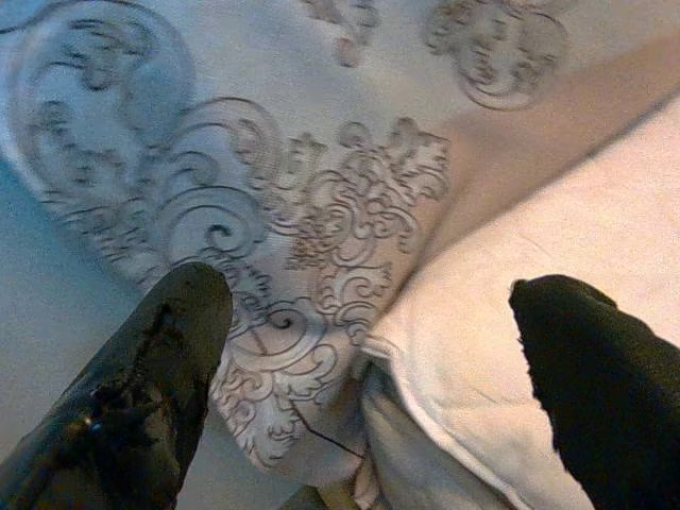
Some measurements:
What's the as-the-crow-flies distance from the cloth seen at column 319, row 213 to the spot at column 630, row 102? approximately 0.330 metres
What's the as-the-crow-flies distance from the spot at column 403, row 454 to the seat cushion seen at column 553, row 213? approximately 0.208 metres
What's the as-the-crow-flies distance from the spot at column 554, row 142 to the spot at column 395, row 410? approximately 0.241 metres
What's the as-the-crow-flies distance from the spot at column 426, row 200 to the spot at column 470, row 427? approximately 0.139 metres
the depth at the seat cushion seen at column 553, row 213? approximately 0.326 metres
